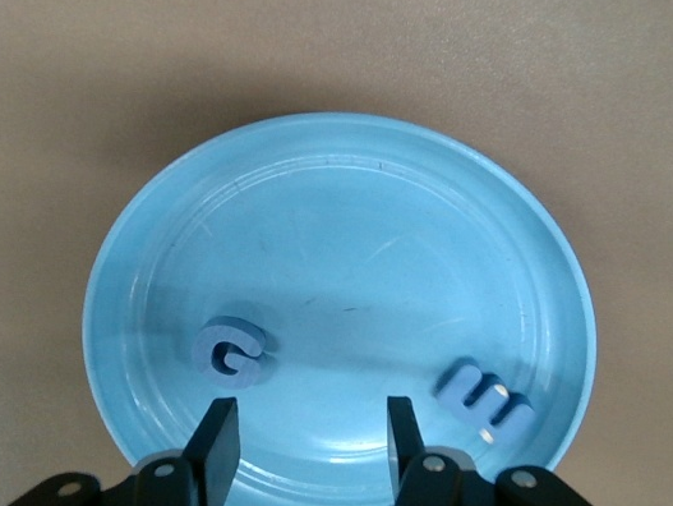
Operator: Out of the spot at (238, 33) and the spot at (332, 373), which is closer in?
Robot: spot at (238, 33)
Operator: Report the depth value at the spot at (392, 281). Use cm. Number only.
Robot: 19.9
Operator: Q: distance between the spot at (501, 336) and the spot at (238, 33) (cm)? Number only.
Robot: 15.4
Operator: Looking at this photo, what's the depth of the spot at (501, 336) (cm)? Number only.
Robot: 20.1
